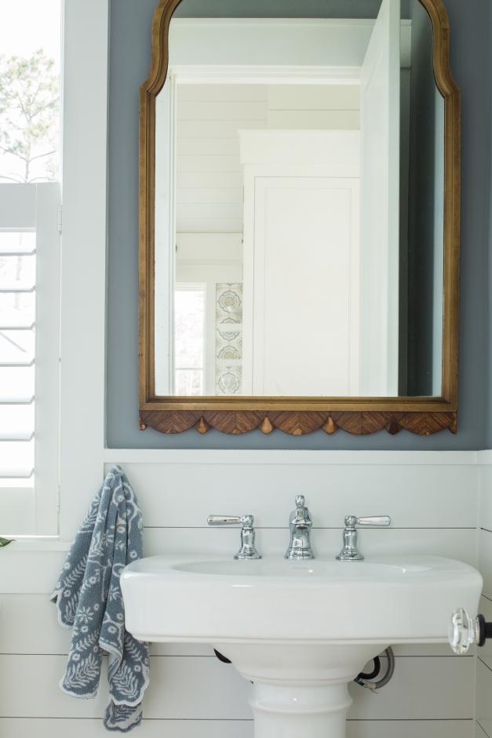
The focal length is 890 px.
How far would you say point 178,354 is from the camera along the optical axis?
1986 mm

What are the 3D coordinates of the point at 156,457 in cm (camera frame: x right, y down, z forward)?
(-20, 20, 199)

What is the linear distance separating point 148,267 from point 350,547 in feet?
2.47

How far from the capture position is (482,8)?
200 cm

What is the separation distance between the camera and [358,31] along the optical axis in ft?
6.53

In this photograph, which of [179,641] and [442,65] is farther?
[442,65]

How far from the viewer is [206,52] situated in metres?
2.00

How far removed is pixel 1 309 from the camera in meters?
2.04

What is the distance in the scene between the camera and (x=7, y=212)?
6.71 feet

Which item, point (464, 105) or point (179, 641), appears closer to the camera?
point (179, 641)

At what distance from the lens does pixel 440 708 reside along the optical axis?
1982mm

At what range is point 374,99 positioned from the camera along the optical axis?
199 centimetres

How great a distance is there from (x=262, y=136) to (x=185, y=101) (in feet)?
0.62

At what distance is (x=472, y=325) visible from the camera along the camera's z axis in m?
1.99

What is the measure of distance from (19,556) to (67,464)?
0.75 ft

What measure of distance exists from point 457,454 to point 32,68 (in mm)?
1365

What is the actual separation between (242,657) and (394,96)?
48.9 inches

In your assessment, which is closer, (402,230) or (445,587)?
(445,587)

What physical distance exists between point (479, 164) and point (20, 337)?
3.66 ft

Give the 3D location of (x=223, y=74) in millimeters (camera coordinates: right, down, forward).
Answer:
(-52, -665, 1991)

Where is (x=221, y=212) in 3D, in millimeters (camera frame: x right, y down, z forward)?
(-54, -350, 1981)
